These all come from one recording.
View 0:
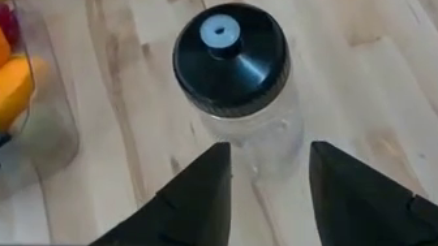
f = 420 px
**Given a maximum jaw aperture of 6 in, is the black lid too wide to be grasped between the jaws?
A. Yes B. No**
B

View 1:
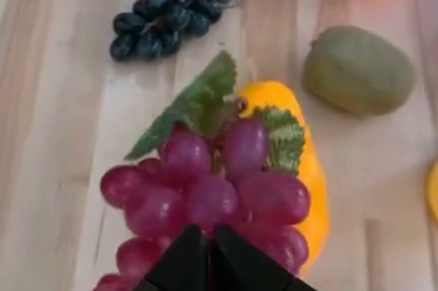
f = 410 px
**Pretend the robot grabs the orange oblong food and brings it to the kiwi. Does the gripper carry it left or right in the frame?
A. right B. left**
A

